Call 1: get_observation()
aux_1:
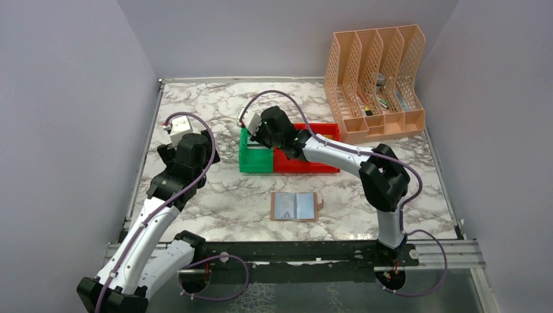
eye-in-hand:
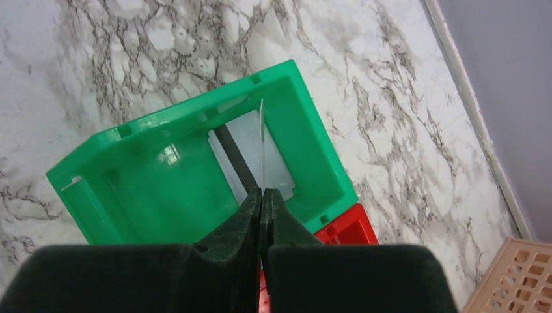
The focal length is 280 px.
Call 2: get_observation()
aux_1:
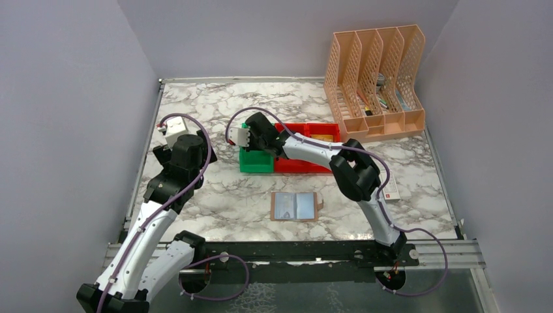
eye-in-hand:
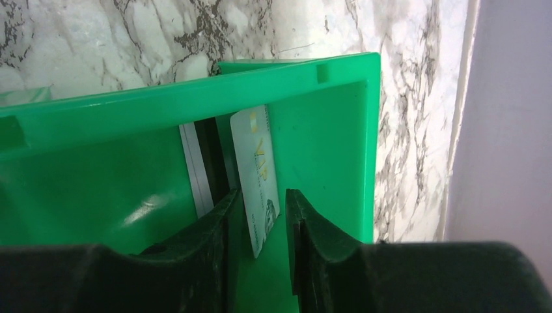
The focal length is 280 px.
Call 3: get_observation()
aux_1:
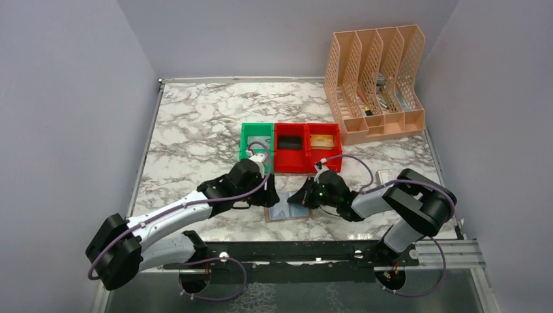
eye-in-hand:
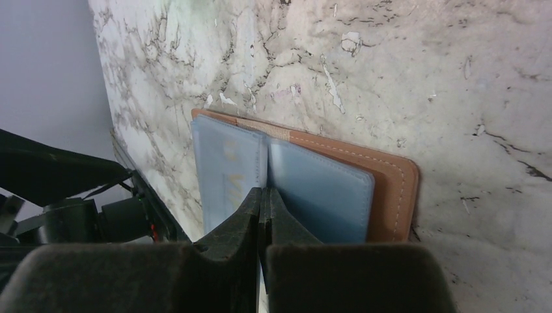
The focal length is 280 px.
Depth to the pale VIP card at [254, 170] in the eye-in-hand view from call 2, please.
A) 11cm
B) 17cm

B

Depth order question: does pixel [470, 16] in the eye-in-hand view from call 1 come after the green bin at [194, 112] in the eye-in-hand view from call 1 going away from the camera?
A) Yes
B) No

A

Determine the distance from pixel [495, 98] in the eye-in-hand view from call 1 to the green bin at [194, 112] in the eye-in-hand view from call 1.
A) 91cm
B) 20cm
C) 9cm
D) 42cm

D

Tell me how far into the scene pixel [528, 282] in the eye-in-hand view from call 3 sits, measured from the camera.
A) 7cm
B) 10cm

A

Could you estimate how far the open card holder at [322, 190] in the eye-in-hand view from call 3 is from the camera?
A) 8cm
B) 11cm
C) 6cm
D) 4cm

B

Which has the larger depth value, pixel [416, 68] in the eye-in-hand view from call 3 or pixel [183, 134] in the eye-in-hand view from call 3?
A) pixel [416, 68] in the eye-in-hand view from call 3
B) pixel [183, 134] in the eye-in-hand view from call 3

B

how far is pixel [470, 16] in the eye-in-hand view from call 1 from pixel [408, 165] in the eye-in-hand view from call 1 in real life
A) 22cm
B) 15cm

A

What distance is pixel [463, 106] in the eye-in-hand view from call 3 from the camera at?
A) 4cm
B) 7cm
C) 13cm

B

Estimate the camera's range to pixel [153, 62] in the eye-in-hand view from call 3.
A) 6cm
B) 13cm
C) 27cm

C

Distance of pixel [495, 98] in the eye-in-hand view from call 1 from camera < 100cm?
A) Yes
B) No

A

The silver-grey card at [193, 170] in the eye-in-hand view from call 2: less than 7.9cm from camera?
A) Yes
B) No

B

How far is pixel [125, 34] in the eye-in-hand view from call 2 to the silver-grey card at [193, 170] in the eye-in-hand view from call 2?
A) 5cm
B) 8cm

B

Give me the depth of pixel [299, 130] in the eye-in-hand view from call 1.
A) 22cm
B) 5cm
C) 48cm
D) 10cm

A

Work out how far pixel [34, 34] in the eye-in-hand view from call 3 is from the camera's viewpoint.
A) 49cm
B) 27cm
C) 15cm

A

